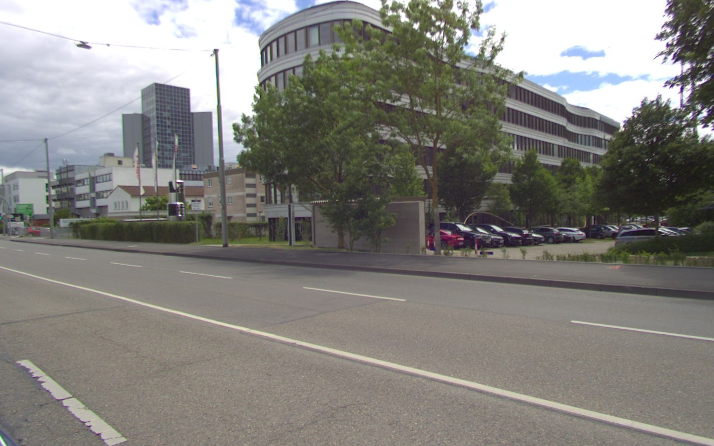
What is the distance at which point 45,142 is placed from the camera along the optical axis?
158 feet

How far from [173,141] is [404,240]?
809 inches

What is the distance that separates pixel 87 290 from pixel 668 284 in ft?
41.2

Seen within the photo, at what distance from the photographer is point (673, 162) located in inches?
905

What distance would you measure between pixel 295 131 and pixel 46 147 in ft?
136

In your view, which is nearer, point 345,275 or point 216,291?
point 216,291

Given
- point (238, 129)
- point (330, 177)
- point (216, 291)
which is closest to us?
point (216, 291)

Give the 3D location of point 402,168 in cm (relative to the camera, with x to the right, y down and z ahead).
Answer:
(183, -211, 1841)

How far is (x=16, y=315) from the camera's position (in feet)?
26.2

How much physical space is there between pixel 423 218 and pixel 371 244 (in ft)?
10.3

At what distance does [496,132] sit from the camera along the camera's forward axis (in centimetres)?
1634

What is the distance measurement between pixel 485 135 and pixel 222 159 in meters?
13.8

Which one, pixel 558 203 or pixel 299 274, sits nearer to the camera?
pixel 299 274

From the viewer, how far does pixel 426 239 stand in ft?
67.8

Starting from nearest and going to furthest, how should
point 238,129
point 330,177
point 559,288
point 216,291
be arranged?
point 559,288
point 216,291
point 330,177
point 238,129

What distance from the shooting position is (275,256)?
19.0 meters

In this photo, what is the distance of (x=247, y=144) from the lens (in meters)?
22.6

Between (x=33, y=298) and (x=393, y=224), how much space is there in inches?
491

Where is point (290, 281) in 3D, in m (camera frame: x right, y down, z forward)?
(-1.73, 1.49, 12.09)

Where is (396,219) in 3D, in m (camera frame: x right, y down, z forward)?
(1.82, -0.15, 21.12)

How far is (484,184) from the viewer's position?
39539 millimetres

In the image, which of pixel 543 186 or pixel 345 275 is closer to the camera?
pixel 345 275

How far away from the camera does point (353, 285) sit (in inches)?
433
